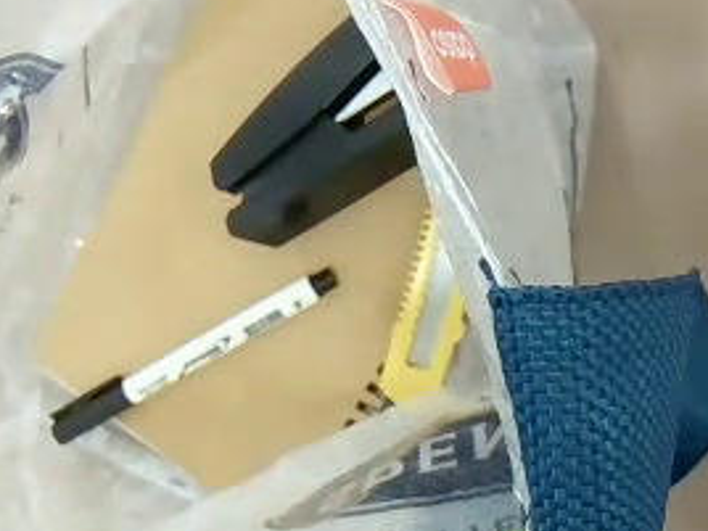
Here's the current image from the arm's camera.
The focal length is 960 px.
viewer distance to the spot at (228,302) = 386mm.
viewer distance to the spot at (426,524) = 209mm.
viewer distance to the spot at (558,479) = 98mm.
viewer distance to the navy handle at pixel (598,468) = 98mm.
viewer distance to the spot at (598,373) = 97mm.
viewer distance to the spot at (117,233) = 393mm.
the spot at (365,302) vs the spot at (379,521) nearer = The spot at (379,521).
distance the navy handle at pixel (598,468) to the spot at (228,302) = 299mm.
